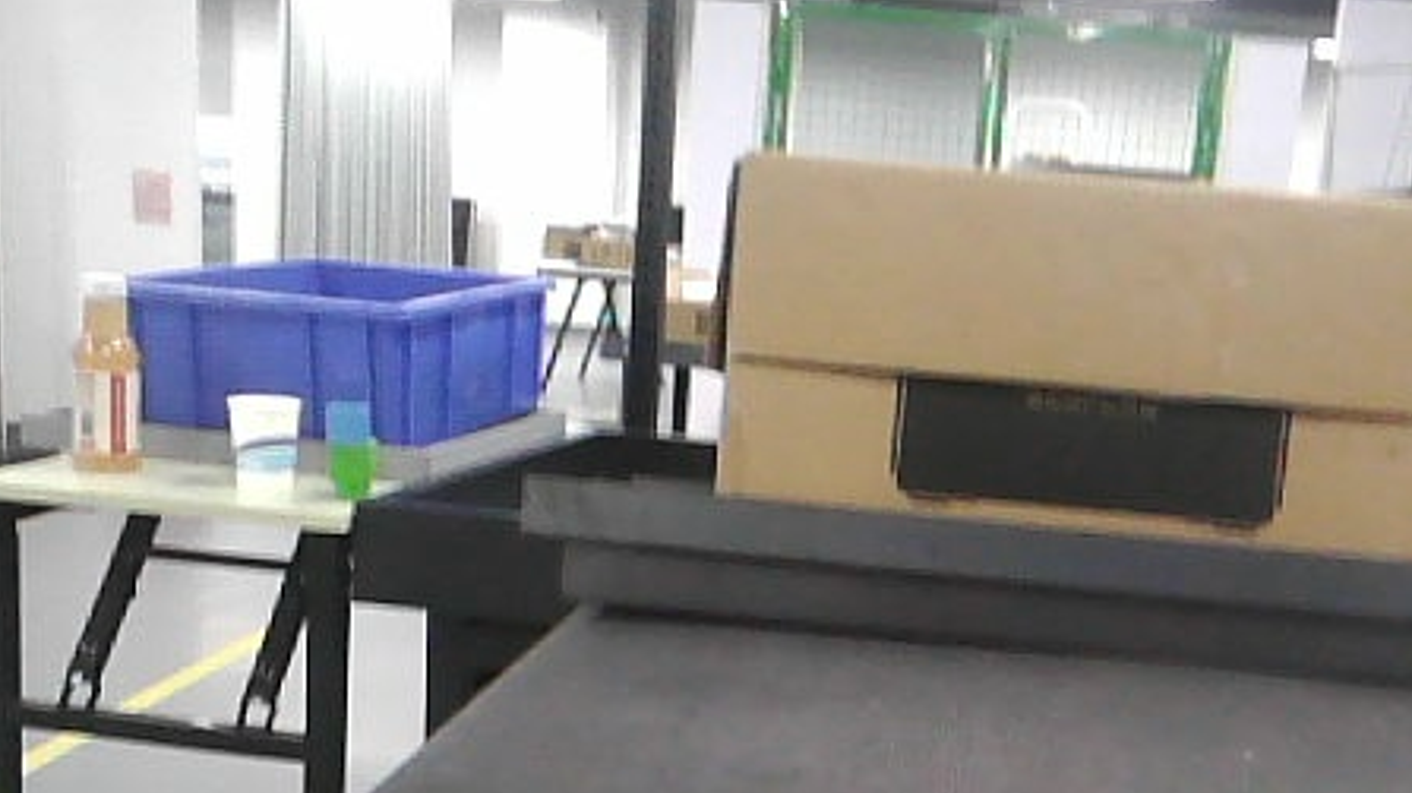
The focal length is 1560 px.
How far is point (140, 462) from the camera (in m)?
1.480
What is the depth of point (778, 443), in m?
0.993
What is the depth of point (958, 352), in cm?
96.5
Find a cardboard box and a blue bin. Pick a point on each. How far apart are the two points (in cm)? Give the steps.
Cardboard box: at (1243, 371), depth ~ 96.5 cm
Blue bin: at (434, 345), depth ~ 148.4 cm
Difference across the image ~ 63.8 cm
Depth difference = 148.4 - 96.5 = 51.9 cm
Distance = sqrt(difference across the image**2 + depth difference**2) = sqrt(63.8**2 + 51.9**2) = 82.2 cm
